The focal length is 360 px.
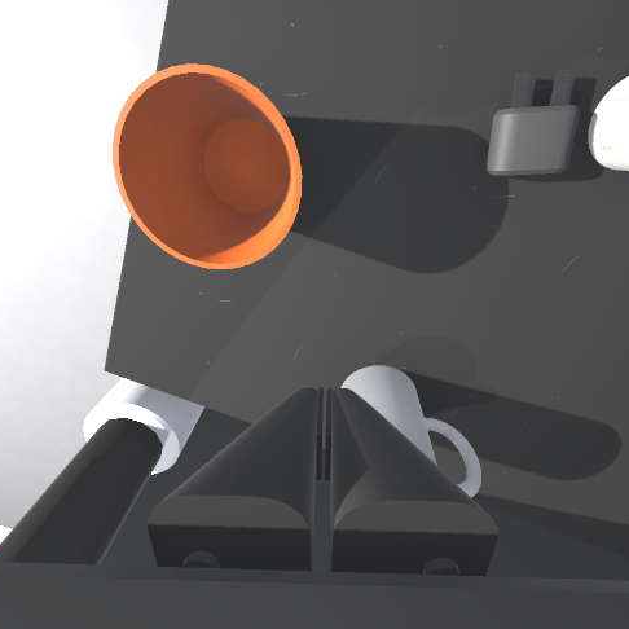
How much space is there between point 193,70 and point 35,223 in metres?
1.117

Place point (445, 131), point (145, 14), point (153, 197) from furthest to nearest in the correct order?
point (145, 14) > point (445, 131) > point (153, 197)

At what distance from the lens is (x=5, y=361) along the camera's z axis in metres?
1.225

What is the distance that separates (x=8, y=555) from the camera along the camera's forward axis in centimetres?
21.5

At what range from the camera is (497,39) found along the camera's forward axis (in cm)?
20.6

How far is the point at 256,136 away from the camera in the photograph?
0.767 ft

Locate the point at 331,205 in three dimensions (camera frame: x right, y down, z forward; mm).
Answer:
(12, -76, 252)

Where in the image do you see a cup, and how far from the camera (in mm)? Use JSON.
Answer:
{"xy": [207, 166], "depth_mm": 244}

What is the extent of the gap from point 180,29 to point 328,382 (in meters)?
0.265

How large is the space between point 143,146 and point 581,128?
0.839 feet

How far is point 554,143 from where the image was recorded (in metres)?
0.205

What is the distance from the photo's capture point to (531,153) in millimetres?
208

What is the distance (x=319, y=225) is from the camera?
0.850 feet

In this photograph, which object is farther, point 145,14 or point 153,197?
point 145,14

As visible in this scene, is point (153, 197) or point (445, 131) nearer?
point (153, 197)

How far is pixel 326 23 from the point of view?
209 millimetres

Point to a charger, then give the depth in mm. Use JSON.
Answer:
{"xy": [533, 131], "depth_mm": 203}

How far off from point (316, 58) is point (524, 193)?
158 millimetres

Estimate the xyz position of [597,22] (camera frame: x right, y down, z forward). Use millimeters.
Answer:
(157, -162, 199)
